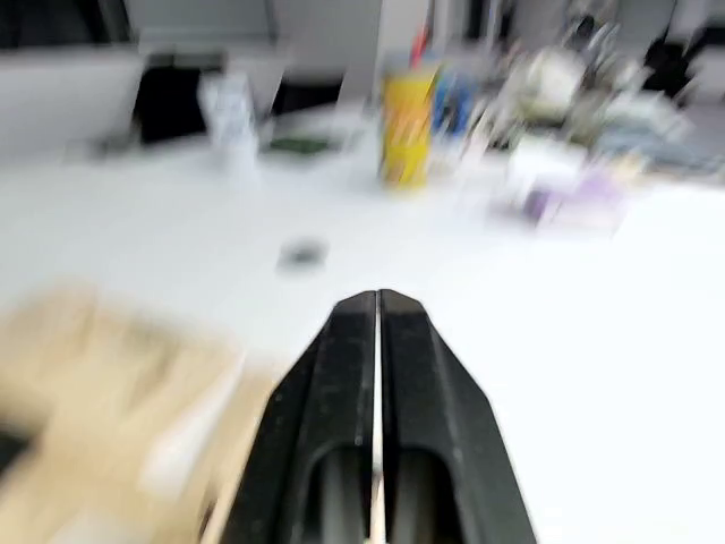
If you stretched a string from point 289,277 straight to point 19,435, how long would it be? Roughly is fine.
0.23 meters

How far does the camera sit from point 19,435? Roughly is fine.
0.19 meters from the camera.

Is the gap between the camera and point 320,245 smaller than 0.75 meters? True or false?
true

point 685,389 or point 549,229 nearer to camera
point 685,389

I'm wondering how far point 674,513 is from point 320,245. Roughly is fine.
0.37 meters or so.

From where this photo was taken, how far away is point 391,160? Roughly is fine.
Somewhere near 0.56 meters.

